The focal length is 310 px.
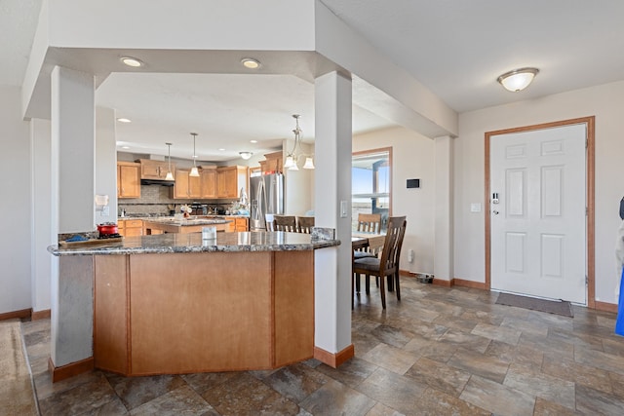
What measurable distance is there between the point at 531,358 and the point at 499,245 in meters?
1.88

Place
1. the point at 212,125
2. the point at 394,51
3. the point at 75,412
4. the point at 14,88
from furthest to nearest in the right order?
the point at 212,125 → the point at 14,88 → the point at 394,51 → the point at 75,412

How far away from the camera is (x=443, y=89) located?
10.8 feet

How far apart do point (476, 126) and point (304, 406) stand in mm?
3843

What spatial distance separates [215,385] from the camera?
6.20 feet

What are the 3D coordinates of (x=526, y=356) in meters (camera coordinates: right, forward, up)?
(1.57, 2.23, -1.08)

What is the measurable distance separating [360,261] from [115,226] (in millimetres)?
2358

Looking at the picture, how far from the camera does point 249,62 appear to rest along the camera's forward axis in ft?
6.40

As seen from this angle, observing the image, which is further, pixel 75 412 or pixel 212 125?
pixel 212 125

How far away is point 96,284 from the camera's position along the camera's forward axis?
2.03m

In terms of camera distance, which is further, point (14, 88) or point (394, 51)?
point (14, 88)

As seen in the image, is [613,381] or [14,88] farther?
[14,88]

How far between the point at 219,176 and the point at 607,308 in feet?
23.9

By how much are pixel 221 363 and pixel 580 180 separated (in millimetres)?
3928

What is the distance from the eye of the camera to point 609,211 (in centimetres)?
312

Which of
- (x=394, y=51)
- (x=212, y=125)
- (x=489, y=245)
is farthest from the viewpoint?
(x=212, y=125)

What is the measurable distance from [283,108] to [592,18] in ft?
9.31

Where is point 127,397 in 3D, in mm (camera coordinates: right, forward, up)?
(-1064, 1758, -1095)

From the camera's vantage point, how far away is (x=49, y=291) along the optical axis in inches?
122

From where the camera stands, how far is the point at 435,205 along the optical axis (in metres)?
4.21

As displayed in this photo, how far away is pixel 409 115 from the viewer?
318cm

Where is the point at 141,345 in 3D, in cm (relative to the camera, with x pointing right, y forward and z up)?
(-112, 201, -90)

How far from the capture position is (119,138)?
5359mm
